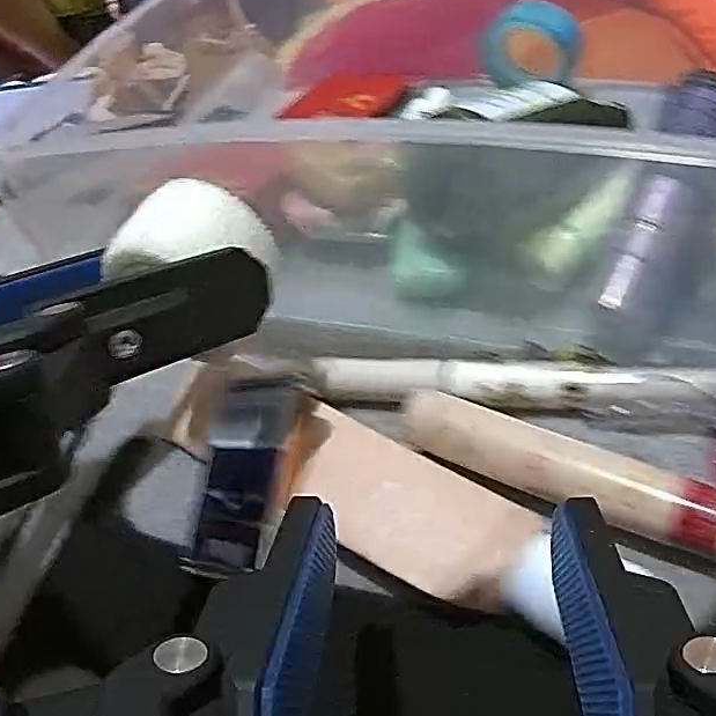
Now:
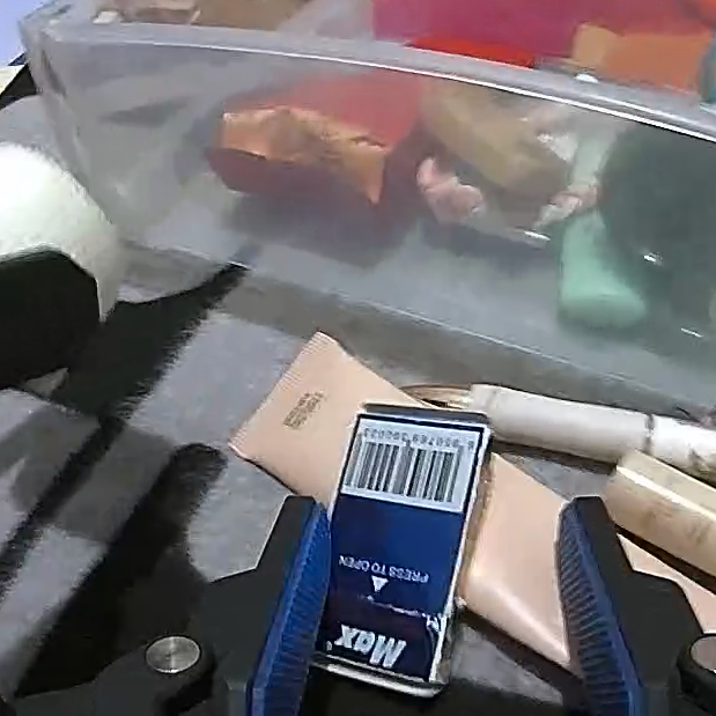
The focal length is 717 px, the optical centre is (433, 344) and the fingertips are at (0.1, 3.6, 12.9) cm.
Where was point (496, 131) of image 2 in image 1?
[331, 162]
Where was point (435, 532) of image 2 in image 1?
[260, 464]
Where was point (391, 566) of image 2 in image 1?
[244, 495]
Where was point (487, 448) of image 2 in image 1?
[309, 402]
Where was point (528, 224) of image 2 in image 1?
[366, 228]
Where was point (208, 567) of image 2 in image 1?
[145, 526]
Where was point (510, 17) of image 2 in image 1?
[425, 38]
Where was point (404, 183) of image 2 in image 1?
[274, 214]
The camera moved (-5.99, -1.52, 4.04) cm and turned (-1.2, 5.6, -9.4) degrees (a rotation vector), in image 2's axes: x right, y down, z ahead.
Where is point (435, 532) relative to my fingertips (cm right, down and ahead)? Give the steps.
Same point in image 1: (260, 464)
Lens distortion: small
With the camera's turn undone = (260, 464) rotated by (1.2, -5.6, 9.4) degrees = (168, 416)
Shift in x = 168 − 435 = -267 px
Pixels from centre = 168 − 433 = -265 px
Depth = (focal length × move right − pixels from centre × move ahead) ÷ shift = (717 × (-5.99) − (-265) × 4.04) ÷ (-267) = (-4294.83 − (-1070.6)) ÷ (-267) = -3224.23 ÷ (-267) = 12.1 cm
Right of the camera = (x − centre x) × depth ÷ focal length = (435 − 433) × 12.1 ÷ 717 = 0.0 cm
Down from the camera = (y − centre y) × depth ÷ focal length = (532 − 344) × 12.1 ÷ 717 = 3.2 cm
Offset = (right, down, depth) − fingertips = (0.0, 3.2, 12.1) − (0.1, 3.6, 12.9) = (-0.1, -0.4, -0.8) cm
Would closing now pinch that exact spot? yes
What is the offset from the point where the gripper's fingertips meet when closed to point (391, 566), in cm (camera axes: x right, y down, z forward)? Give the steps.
Same point in image 1: (244, 495)
Lens distortion: small
With the camera's turn undone = (244, 495) rotated by (1.2, -5.6, 9.4) degrees = (146, 445)
Shift in x = 146 − 391 = -245 px
Pixels from centre = 146 − 433 = -287 px
Depth = (focal length × move right − pixels from centre × move ahead) ÷ shift = (717 × (-5.99) − (-287) × 4.04) ÷ (-245) = (-4294.83 − (-1159.48)) ÷ (-245) = -3135.35 ÷ (-245) = 12.8 cm
Right of the camera = (x − centre x) × depth ÷ focal length = (391 − 433) × 12.8 ÷ 717 = -0.7 cm
Down from the camera = (y − centre y) × depth ÷ focal length = (566 − 344) × 12.8 ÷ 717 = 4.0 cm
Offset = (right, down, depth) − fingertips = (-0.7, 4.0, 12.8) − (0.1, 3.6, 12.9) = (-0.8, 0.4, -0.1) cm
Would closing now pinch that exact spot? yes
